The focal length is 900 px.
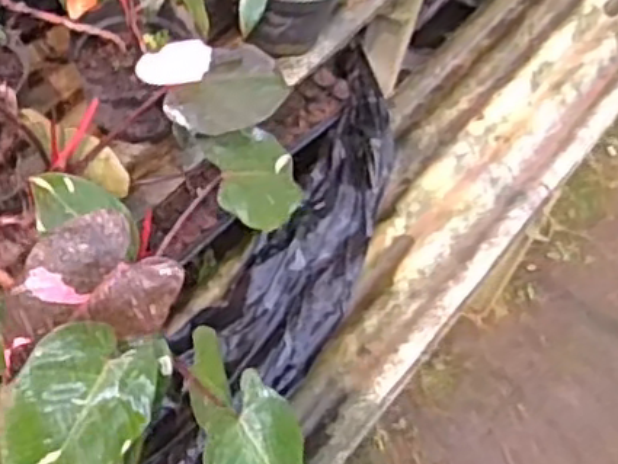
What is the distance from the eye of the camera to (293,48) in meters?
1.363

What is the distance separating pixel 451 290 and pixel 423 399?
0.416 m

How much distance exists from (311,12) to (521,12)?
0.931 metres

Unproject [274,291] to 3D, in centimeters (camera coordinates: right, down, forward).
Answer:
(-6.1, 9.6, 145.2)

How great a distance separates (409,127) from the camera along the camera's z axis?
1.762 m

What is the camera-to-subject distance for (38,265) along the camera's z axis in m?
0.736

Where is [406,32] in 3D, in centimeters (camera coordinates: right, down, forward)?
(15.8, -34.9, 169.2)

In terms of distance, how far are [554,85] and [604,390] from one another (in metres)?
0.625

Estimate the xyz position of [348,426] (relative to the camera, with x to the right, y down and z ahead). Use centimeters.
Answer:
(5.2, 28.9, 135.4)

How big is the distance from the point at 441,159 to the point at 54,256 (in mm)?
1129

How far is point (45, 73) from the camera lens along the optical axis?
129.3 centimetres

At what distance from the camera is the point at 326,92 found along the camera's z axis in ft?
5.646

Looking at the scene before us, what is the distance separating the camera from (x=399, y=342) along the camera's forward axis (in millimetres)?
1469

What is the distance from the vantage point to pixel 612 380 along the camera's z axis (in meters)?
2.005

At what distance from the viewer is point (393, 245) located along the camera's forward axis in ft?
5.204

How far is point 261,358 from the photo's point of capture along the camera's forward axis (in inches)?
54.50
